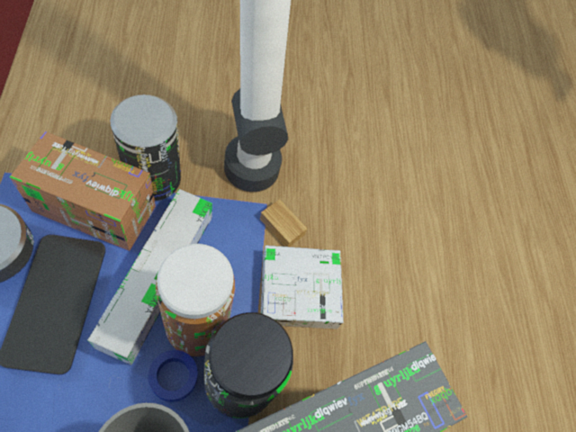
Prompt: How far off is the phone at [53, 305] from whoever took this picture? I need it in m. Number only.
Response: 0.525

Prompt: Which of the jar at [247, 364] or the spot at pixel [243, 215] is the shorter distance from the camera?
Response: jar at [247, 364]

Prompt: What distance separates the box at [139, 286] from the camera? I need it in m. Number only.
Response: 0.516

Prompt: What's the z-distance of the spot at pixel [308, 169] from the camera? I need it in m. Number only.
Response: 0.660

